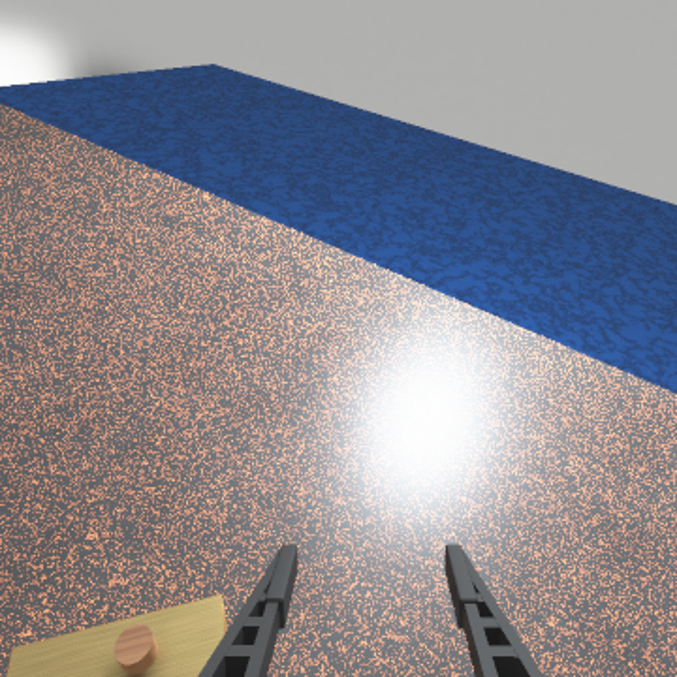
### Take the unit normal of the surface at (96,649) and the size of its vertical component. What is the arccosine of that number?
0°

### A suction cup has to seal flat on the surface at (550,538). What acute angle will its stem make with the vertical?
0°

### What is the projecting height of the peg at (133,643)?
1.4 centimetres

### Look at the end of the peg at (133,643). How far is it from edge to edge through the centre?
1.5 centimetres

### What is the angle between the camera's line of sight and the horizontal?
40°

